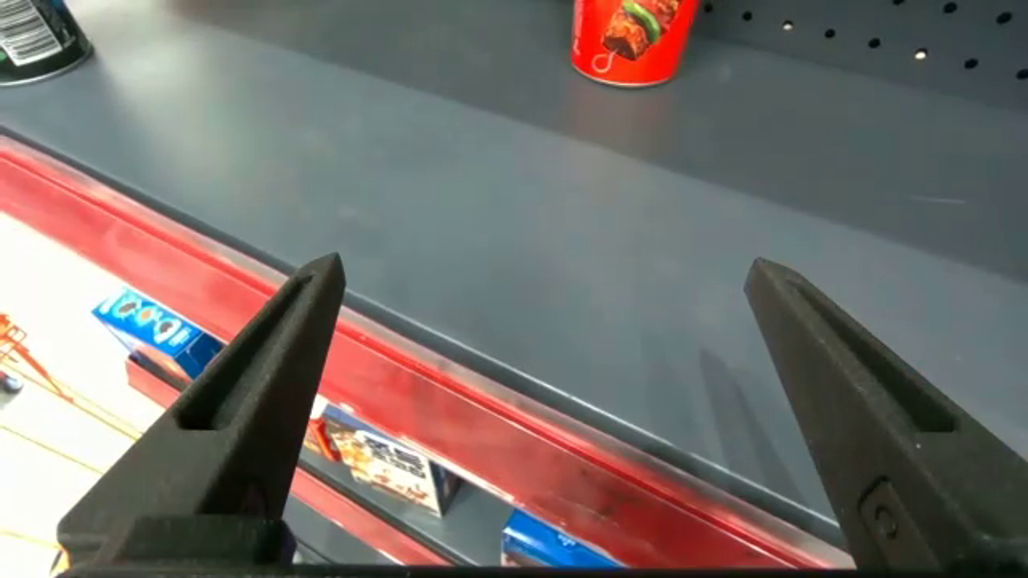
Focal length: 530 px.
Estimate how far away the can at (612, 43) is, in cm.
29.5
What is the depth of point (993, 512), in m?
0.07
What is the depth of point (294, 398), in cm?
9.6
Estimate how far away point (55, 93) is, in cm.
27.2
